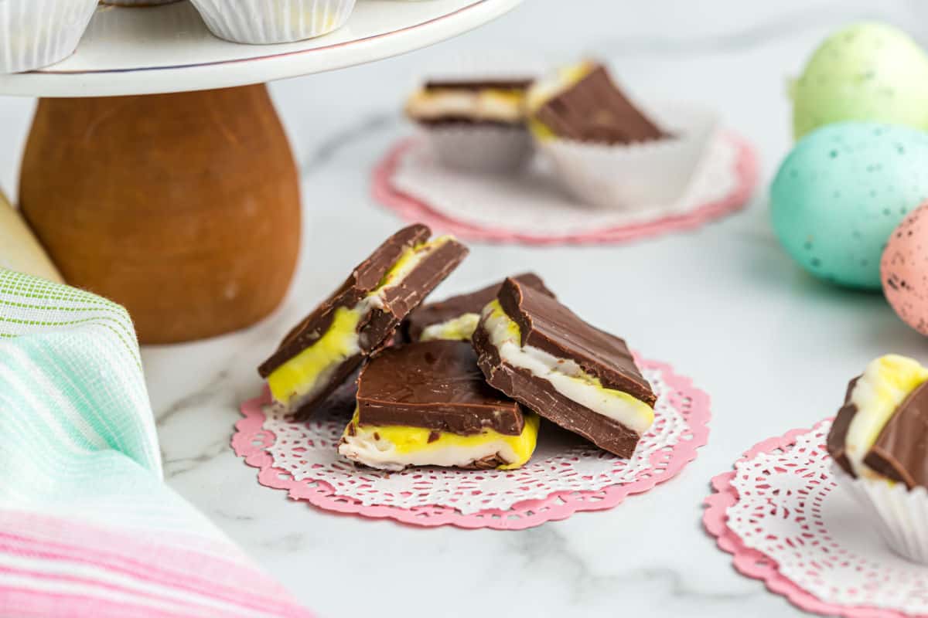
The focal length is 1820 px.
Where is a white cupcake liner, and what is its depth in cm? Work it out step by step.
Location: (636, 161)
Edges: (561, 181), (708, 143)
Apparent size = √((708 − 561)² + (181 − 143)²) = 152 px
True size ≈ 5.0 cm
Depth = focal length × true size ÷ apparent size = 1820 × 5.0 ÷ 152 = 59.9 cm
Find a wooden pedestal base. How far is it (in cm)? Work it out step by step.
Location: (167, 205)
Edges: (28, 144), (295, 260)
Apparent size = √((295 − 28)² + (260 − 144)²) = 291 px
True size ≈ 7.9 cm
Depth = focal length × true size ÷ apparent size = 1820 × 7.9 ÷ 291 = 49.4 cm
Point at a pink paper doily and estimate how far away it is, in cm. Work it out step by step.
Location: (469, 486)
Edges: (258, 478), (704, 445)
Apparent size = √((704 − 258)² + (478 − 445)²) = 447 px
True size ≈ 10.6 cm
Depth = focal length × true size ÷ apparent size = 1820 × 10.6 ÷ 447 = 43.2 cm
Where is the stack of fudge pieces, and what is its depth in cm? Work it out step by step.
Location: (455, 366)
Edges: (283, 341), (653, 394)
Apparent size = √((653 − 283)² + (394 − 341)²) = 374 px
True size ≈ 8.9 cm
Depth = focal length × true size ÷ apparent size = 1820 × 8.9 ÷ 374 = 43.3 cm
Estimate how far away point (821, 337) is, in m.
0.505
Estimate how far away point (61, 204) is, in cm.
49.3
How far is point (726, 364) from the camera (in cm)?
49.0
